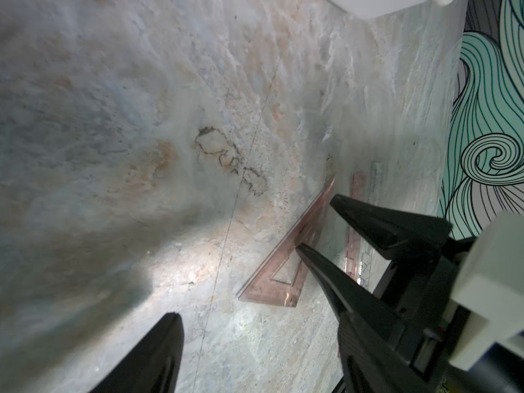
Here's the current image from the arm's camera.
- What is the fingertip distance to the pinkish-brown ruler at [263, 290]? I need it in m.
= 0.069
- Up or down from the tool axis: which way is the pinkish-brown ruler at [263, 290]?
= down
